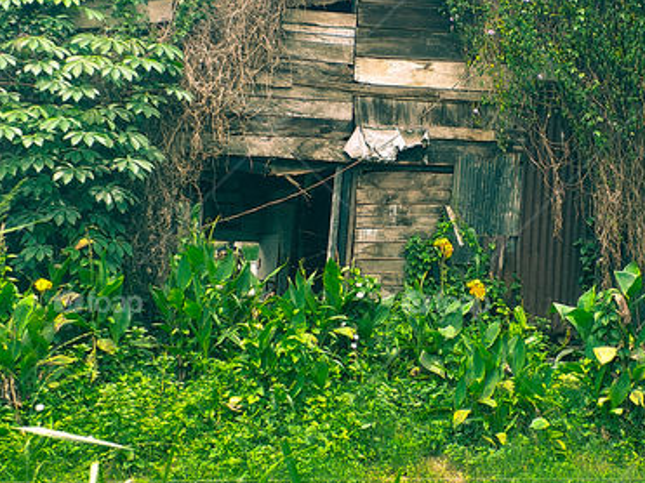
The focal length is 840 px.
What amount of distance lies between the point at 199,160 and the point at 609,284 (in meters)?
4.67

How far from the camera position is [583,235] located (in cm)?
987

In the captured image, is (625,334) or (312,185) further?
(312,185)

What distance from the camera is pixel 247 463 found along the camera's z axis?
5.87 m

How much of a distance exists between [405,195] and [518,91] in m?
1.74

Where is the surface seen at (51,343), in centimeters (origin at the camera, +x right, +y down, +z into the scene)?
(-213, 80, 707)

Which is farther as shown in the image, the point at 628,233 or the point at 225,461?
the point at 628,233

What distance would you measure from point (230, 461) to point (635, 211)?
5262 mm

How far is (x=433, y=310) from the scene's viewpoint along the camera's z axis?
7858 millimetres

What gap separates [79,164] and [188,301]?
7.63 ft

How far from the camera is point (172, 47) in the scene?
9.06 metres

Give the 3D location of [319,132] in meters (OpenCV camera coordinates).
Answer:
(-0.02, -1.25, 9.66)

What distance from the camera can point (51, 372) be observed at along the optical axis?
698 cm

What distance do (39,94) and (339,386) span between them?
467cm

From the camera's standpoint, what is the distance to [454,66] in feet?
31.9

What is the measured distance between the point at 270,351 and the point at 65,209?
3.04 metres

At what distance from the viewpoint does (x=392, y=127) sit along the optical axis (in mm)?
9601

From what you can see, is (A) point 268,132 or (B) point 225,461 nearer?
(B) point 225,461

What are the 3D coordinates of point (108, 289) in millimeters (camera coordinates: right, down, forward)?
(-1822, 400, 7589)

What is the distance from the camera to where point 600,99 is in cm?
891

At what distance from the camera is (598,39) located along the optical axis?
8743 mm
